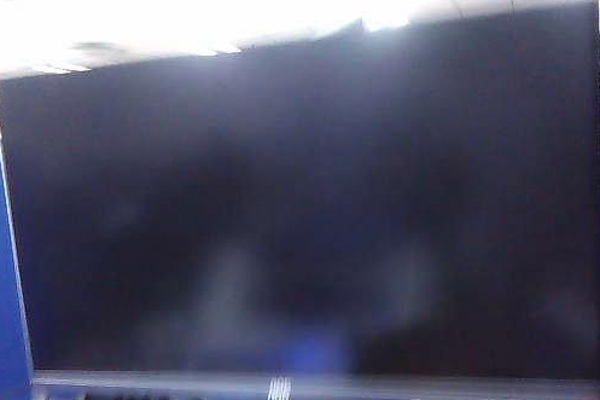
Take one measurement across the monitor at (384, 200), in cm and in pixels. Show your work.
Real size ≈ 61.5 cm
Edges: (12, 216), (597, 191)
Size in pixels = √((597 - 12)² + (216 - 191)²) = 586 px
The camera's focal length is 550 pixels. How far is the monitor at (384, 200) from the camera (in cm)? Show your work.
Distance from the camera = focal length × real size / size in pixels = 550 × 61.5 / 586 = 57.7 cm
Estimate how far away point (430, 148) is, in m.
0.519
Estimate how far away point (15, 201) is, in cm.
63.5
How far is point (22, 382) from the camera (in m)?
0.933
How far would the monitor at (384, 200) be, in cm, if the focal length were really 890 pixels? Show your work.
Distance from the camera = focal length × real size / size in pixels = 890 × 61.5 / 586 = 93.4 cm
